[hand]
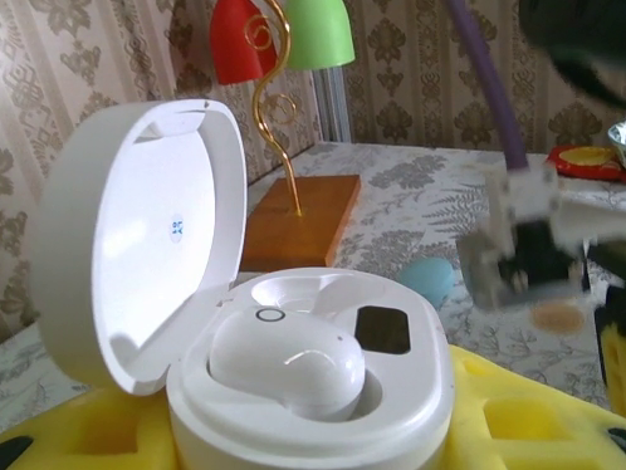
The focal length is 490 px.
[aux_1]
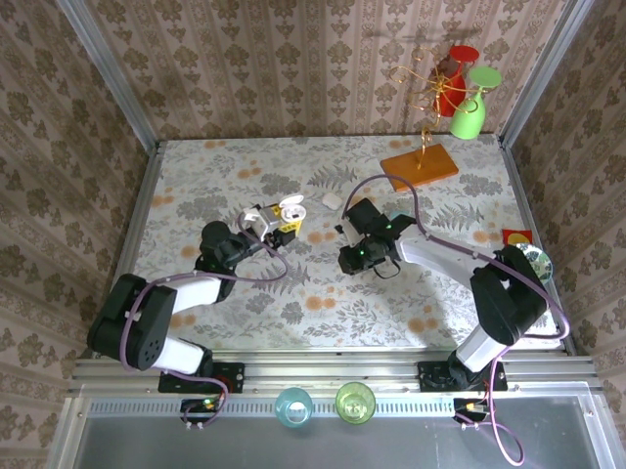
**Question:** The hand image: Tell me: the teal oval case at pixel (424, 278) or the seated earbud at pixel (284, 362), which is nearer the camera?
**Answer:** The seated earbud.

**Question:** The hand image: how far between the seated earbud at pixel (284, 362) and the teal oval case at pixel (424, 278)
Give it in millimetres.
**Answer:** 373 mm.

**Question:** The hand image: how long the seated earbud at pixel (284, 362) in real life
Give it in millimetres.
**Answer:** 22 mm.

